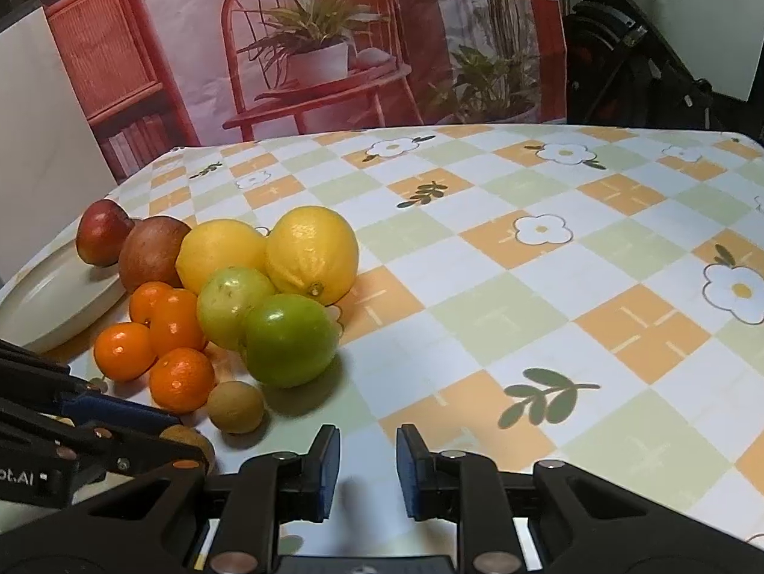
**Two claims: the green fruit at x=288, y=341 is to the left of the red apple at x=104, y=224, or the green fruit at x=288, y=341 is to the right of the red apple, from the camera's view. Which direction appears in the true claim: left or right?**
right

**Spin the picture half a turn in its own plane. Which side of the green fruit at x=288, y=341 is the red apple on then, right or left?**
right

**Suppose a cable pulls the red apple and the green fruit at x=288, y=341 toward the lens at the same speed. Does the red apple arrive first?**
no

**Suppose the red apple and the green fruit at x=288, y=341 were shifted, keeping their distances from the camera, so it looked straight through both. Which would be in front, the red apple or the green fruit at x=288, y=341?**
the green fruit

